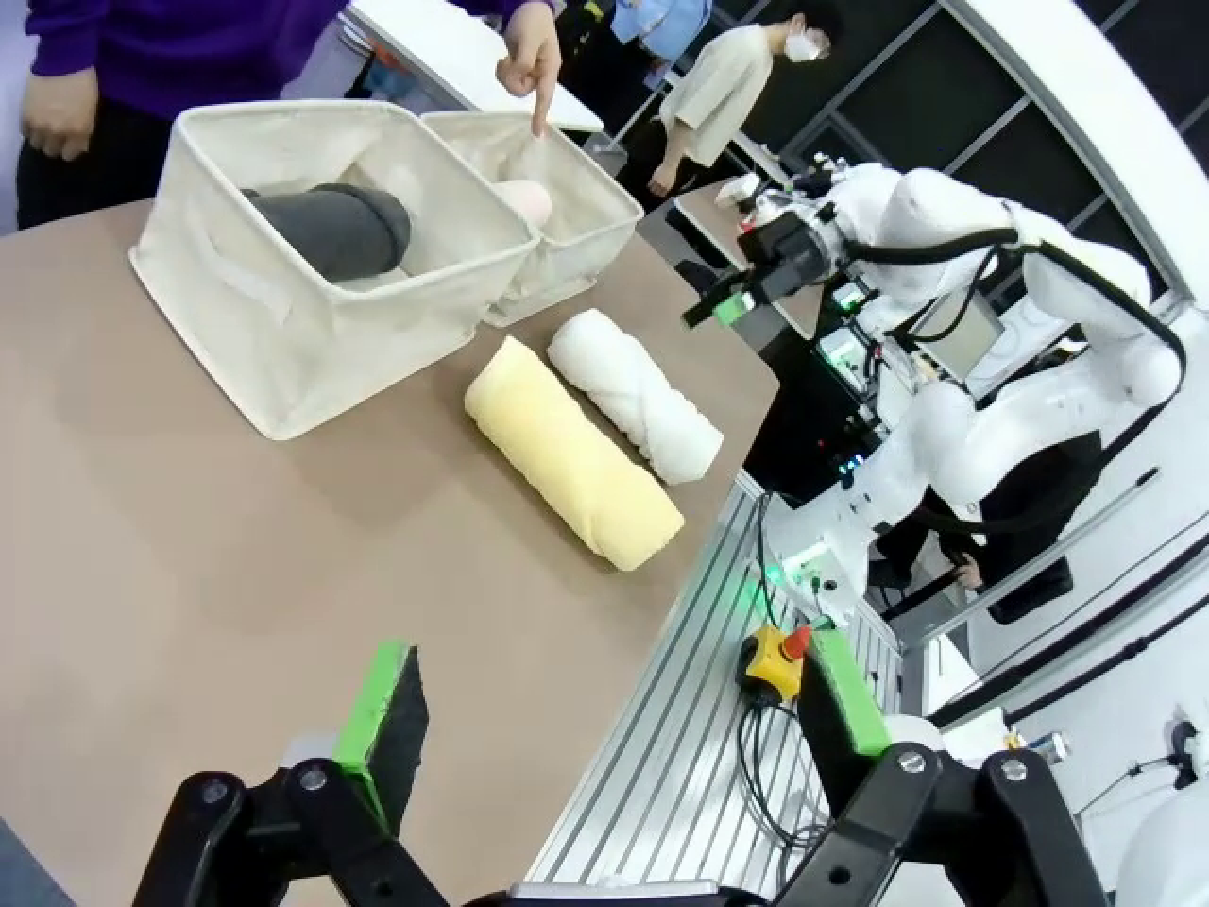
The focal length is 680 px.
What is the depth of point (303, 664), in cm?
36.7
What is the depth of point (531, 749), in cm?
43.6
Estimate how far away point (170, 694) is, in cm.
30.3
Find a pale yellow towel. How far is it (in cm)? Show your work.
Pixel: (614, 505)
Opposite edges: (484, 369), (658, 551)
Size in pixels = sqrt((658 - 484)^2 + (551 - 369)^2) = 252 px
Actual size ≈ 20.7 cm
Depth = focal length * actual size / size in pixels = 680 * 20.7 / 252 = 55.9 cm
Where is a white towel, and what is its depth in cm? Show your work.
Pixel: (597, 358)
Opposite edges: (566, 323), (707, 470)
Size in pixels = sqrt((707 - 566)^2 + (470 - 323)^2) = 204 px
Actual size ≈ 21.1 cm
Depth = focal length * actual size / size in pixels = 680 * 21.1 / 204 = 70.3 cm
